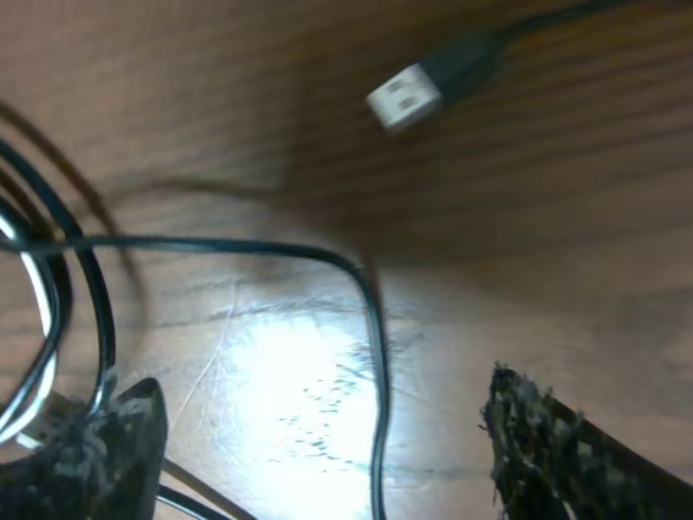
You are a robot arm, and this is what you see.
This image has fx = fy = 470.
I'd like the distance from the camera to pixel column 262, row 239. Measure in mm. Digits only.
133
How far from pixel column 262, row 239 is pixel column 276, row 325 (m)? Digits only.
0.026
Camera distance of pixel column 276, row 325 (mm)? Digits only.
138
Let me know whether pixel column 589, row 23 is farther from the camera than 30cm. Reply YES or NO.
NO
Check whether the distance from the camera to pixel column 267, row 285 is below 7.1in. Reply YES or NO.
YES
